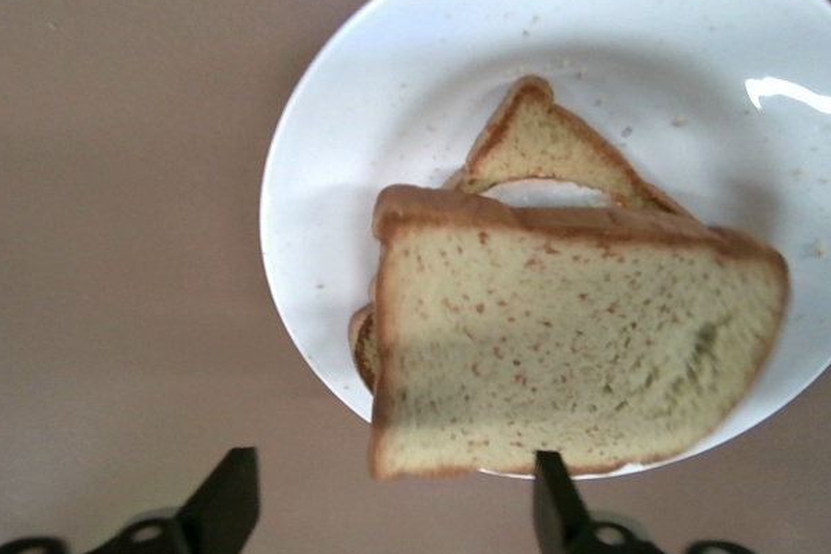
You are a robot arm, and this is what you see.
Seen from the wrist camera, the plain brown wholemeal bread slice seen at x=594, y=335 is offset from the fingertips by 0.063 m to the right.
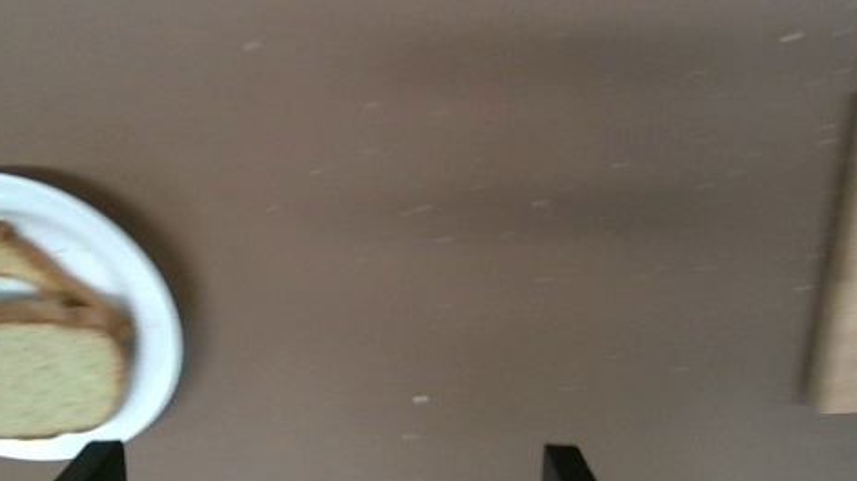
Seen from the wrist camera, the plain brown wholemeal bread slice seen at x=0, y=367 is offset from the fingertips by 0.233 m to the left.
